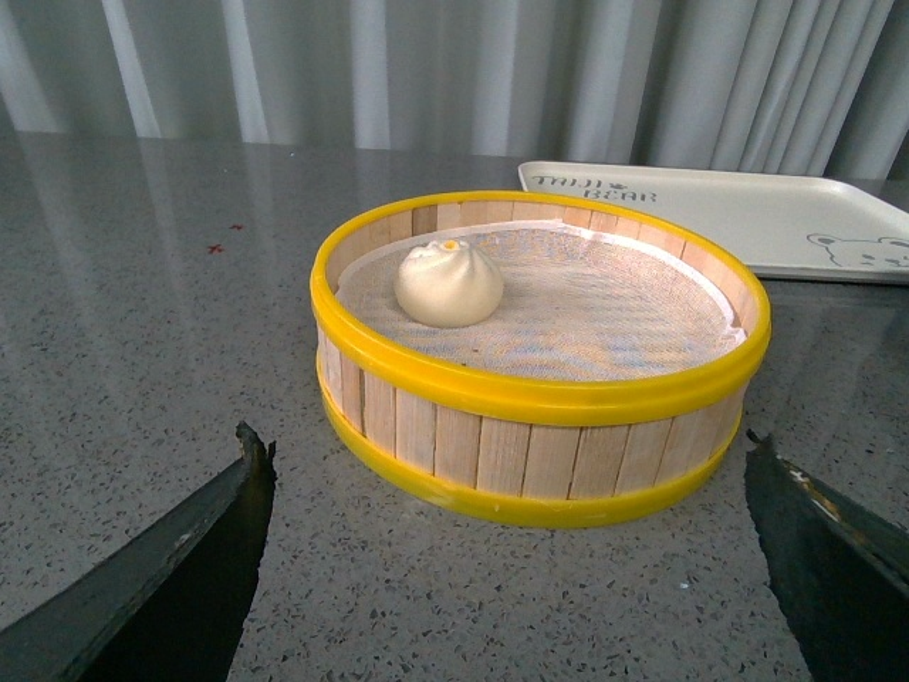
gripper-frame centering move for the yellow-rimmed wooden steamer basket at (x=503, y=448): Right by 0.009 m, down by 0.064 m
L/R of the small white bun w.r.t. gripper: Left
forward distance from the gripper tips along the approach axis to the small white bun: 0.187 m
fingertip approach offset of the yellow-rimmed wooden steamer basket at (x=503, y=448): 0.082 m
